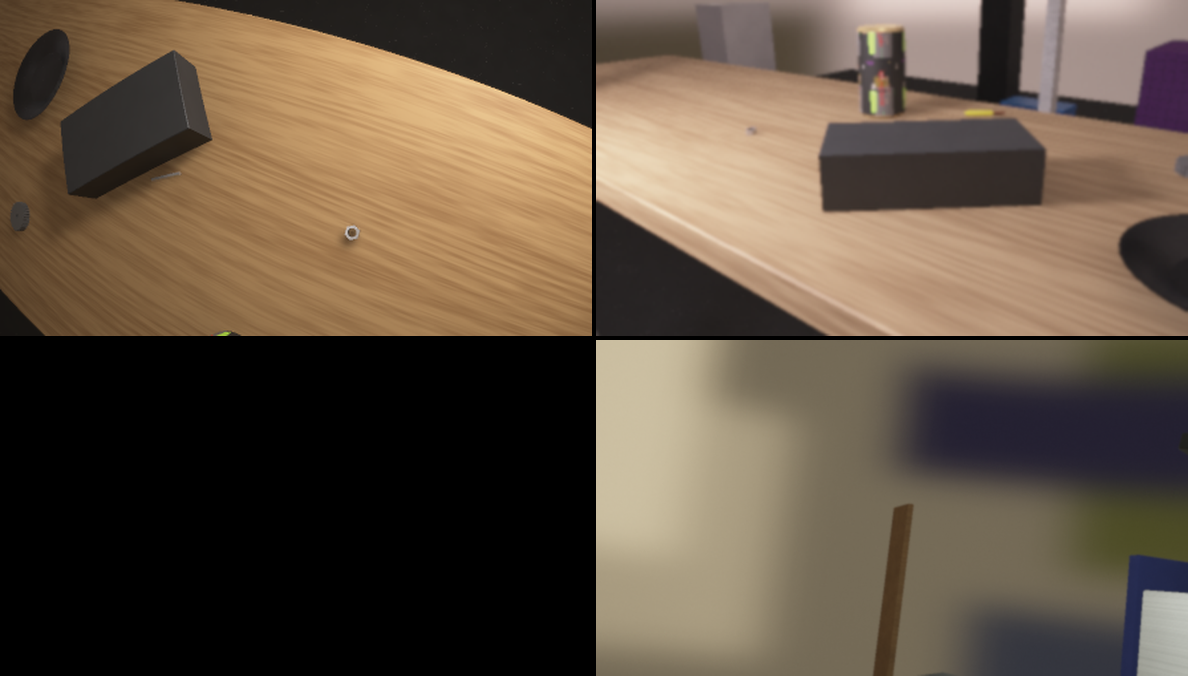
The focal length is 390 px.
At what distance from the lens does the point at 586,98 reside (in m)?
1.130

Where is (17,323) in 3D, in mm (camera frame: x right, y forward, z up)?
(-1590, 1710, -807)

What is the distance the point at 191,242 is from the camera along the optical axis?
419 mm

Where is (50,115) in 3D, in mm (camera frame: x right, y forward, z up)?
(-379, 525, 81)

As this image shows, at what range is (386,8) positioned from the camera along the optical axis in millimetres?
1401

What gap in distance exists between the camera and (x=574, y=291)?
0.299m

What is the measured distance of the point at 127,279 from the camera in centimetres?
43.7

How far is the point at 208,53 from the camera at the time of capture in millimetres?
455

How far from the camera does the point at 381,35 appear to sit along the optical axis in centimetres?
138.6

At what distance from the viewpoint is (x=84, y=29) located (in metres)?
0.538

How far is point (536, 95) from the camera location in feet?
3.900

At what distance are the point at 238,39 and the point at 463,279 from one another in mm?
360

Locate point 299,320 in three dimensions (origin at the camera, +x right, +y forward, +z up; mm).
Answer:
(0, 371, -151)

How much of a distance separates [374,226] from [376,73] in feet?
0.512
